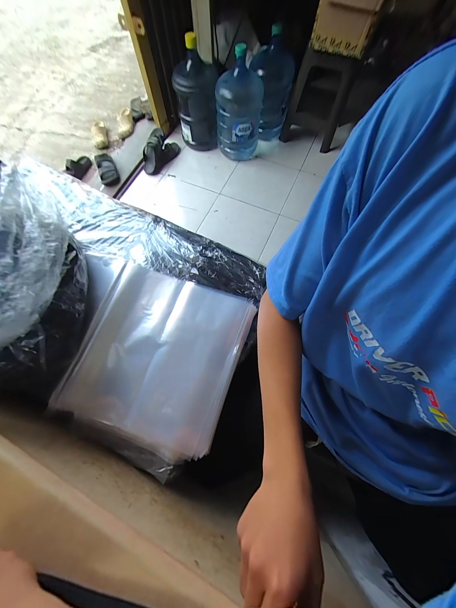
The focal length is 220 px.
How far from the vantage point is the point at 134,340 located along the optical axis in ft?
1.430

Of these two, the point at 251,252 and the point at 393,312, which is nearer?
the point at 393,312

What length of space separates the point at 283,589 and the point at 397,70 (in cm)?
270.5

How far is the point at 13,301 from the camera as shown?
326mm

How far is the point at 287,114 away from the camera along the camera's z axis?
1.396 metres

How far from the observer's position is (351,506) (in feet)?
2.053

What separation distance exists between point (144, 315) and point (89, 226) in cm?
31.4

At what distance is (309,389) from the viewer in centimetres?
38.4

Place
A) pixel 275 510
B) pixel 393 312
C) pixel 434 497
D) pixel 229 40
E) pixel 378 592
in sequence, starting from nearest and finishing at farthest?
pixel 393 312 → pixel 275 510 → pixel 434 497 → pixel 378 592 → pixel 229 40

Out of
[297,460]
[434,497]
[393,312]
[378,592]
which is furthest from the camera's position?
[378,592]

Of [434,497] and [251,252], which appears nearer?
[434,497]

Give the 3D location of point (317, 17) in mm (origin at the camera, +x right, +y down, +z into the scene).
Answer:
(395, -1268, 963)

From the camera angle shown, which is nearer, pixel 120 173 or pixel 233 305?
pixel 233 305

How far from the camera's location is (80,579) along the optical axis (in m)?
0.219

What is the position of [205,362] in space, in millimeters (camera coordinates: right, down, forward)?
(-44, 116, 432)

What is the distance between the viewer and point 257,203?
135.6 centimetres

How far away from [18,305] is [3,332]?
42 millimetres

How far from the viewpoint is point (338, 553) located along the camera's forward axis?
19.76 inches

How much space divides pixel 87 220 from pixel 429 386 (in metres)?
0.734

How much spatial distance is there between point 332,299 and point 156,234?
0.464 m

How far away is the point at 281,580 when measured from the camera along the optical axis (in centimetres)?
18.8

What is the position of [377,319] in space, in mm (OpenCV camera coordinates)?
(136, 14, 197)

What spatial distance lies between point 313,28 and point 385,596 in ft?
6.351
